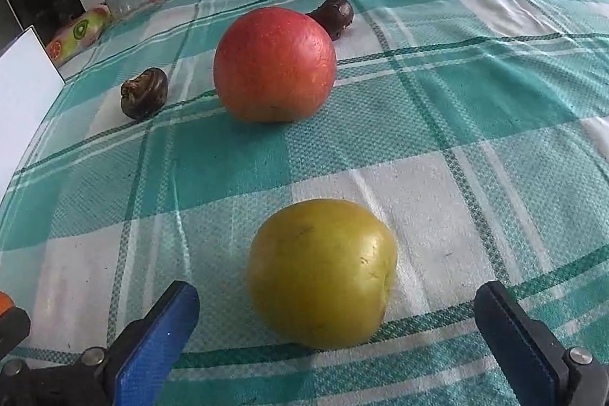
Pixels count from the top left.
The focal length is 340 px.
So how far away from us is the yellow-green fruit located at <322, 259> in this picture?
Estimated at 9.1 centimeters.

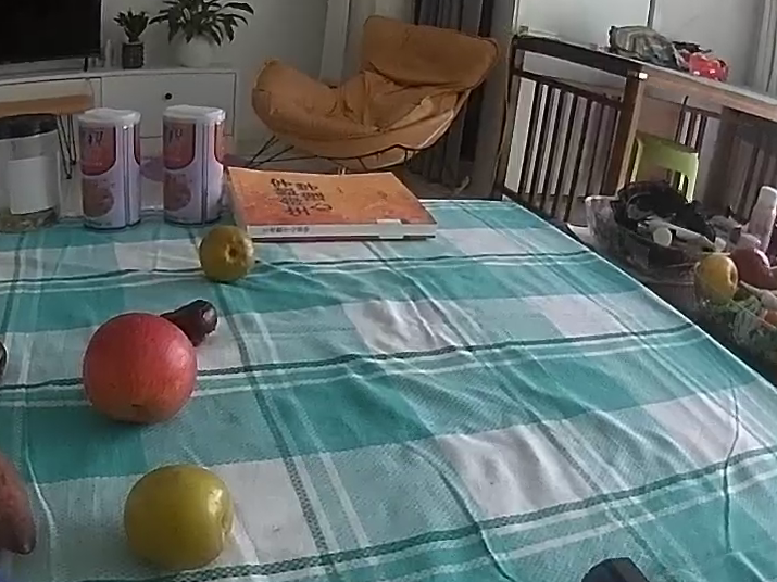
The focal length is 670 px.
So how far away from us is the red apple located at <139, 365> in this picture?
Estimated at 36.1 centimeters.

